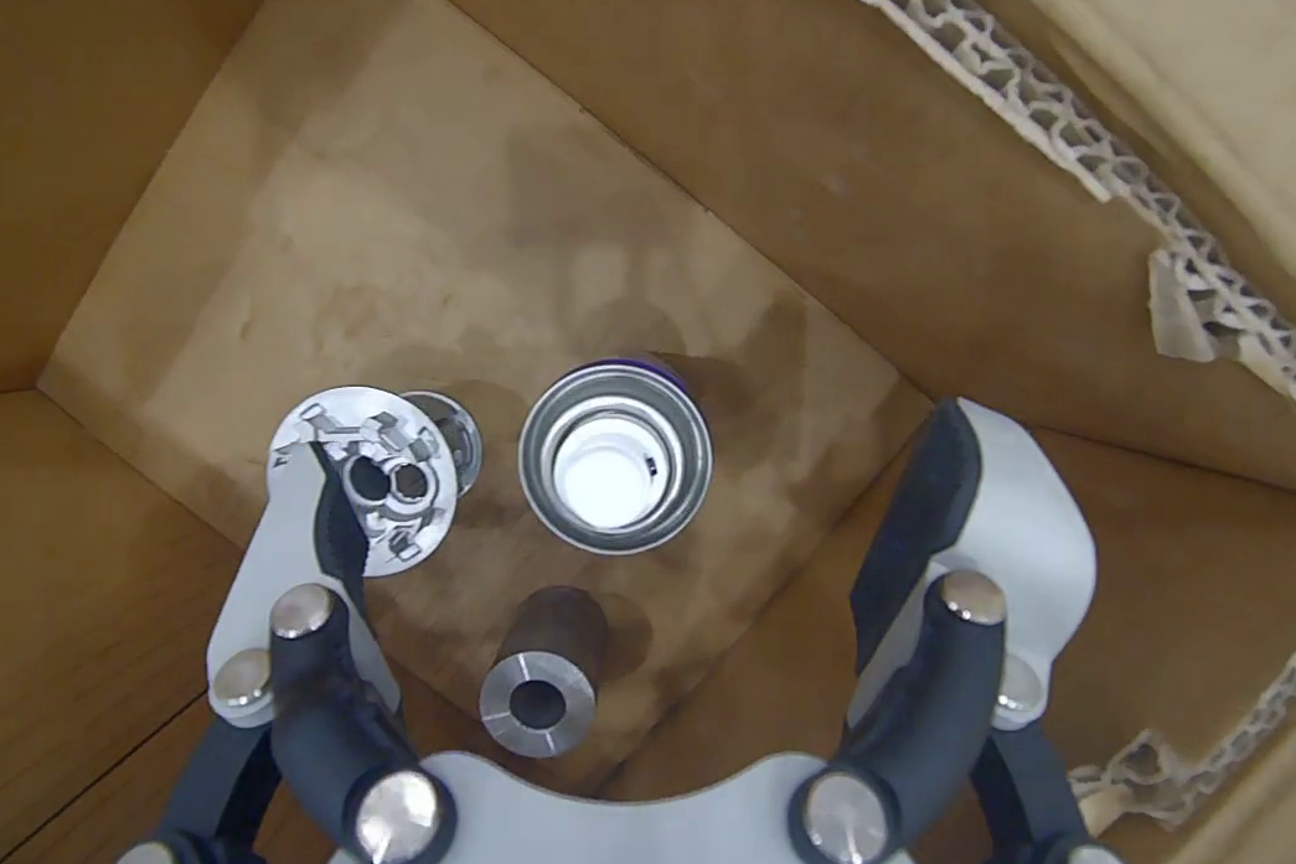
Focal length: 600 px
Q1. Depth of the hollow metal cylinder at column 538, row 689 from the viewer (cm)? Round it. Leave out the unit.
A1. 20

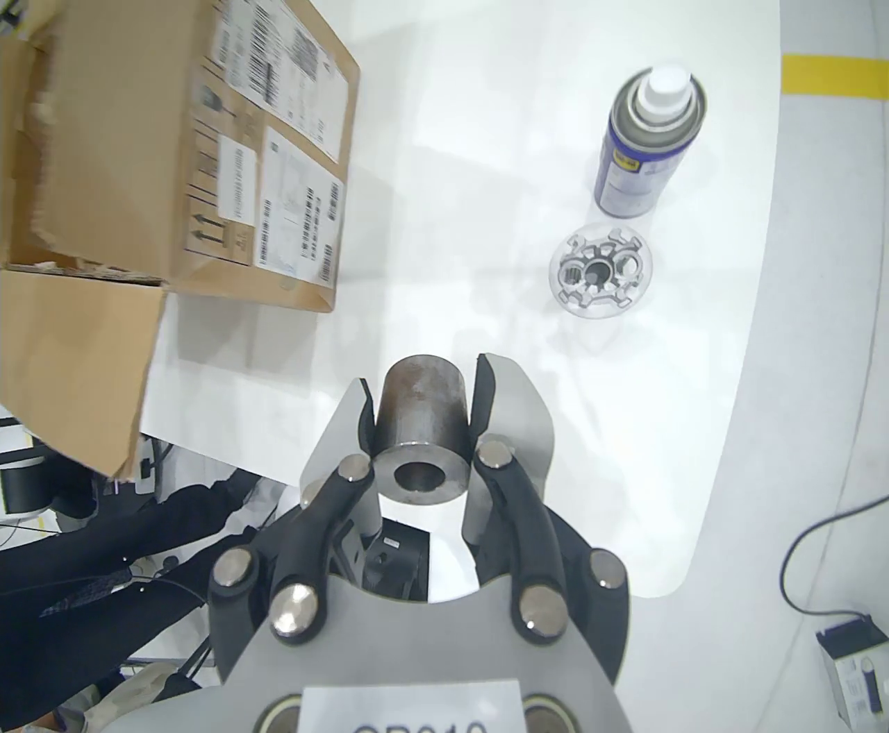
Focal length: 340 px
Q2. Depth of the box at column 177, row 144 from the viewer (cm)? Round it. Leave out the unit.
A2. 18

